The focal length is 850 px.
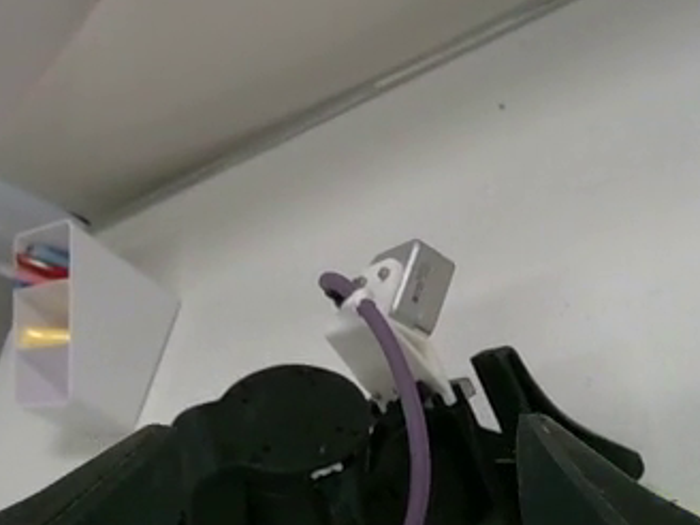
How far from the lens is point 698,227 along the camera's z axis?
19.94 inches

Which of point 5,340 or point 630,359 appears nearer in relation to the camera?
point 630,359

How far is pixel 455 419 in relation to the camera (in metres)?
0.36

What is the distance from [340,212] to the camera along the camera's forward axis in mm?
734

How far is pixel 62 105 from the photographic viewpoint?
925mm

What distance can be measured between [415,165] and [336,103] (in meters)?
0.17

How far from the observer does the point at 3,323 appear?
111.8 cm

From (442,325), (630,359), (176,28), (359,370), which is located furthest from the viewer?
(176,28)

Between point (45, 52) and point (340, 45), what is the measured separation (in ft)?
0.99

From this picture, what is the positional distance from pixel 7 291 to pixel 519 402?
0.94 metres

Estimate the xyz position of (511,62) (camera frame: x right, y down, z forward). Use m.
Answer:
(0.132, -0.162, 0.699)

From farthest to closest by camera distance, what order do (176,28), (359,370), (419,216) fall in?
(176,28), (419,216), (359,370)

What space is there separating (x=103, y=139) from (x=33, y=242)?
219 mm

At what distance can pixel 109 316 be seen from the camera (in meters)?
0.74

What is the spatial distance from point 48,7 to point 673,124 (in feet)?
1.90

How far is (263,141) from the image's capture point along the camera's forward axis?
0.87 metres

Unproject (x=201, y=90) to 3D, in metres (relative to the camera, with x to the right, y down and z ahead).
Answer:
(-0.150, -0.174, 0.879)

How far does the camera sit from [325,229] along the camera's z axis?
2.408 feet

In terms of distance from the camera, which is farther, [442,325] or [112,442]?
[112,442]

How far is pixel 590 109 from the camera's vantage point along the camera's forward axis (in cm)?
61.5

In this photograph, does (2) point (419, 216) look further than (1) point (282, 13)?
No

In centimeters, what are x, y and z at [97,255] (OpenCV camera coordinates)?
(-21.9, -0.6, 74.1)

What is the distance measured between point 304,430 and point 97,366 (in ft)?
1.55
